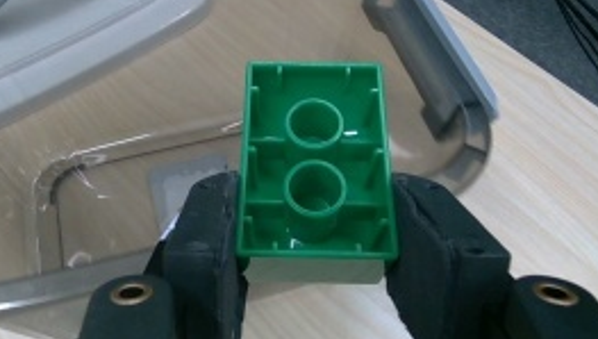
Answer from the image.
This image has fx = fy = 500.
Query: Figure out whether the spot at pixel (555, 130) or the spot at pixel (208, 337) is nearer the camera.
Result: The spot at pixel (208, 337) is closer.
Query: Check if the spot at pixel (32, 3) is closer to camera than the green brick at (314, 162). Yes or no?
Result: no
Query: What's the depth of the spot at pixel (278, 328) in this frame?
Result: 27.5 centimetres.
Query: Can you tell how far the spot at pixel (339, 294) is from the camera?
Result: Roughly 28.9 centimetres.
Query: Is it the case that the spot at pixel (196, 278) is closer to the camera than the spot at pixel (46, 244)? Yes or no?
Result: yes
Query: How far is the green brick at (314, 162) to the spot at pixel (339, 294)?
Result: Around 21.2 centimetres.
